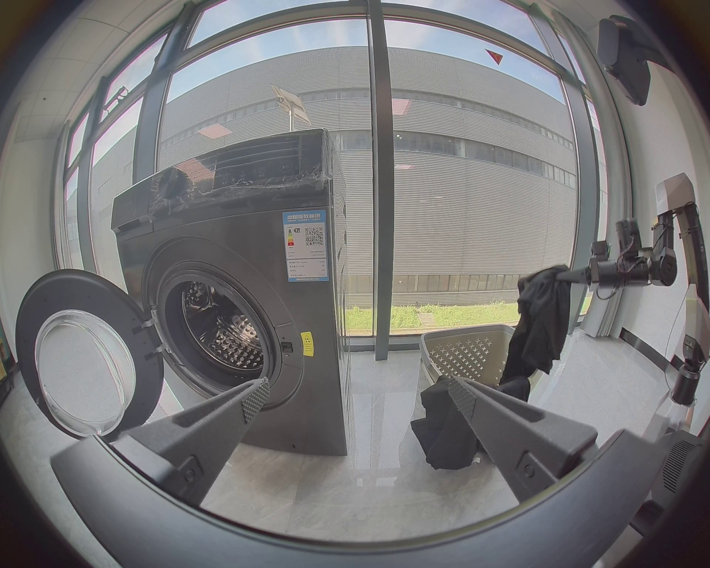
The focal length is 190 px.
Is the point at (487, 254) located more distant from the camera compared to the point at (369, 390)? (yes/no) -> yes
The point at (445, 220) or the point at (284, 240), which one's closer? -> The nearer one is the point at (284, 240).
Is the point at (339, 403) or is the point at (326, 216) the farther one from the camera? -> The point at (339, 403), I'd say.
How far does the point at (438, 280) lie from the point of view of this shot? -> About 96.8 centimeters.
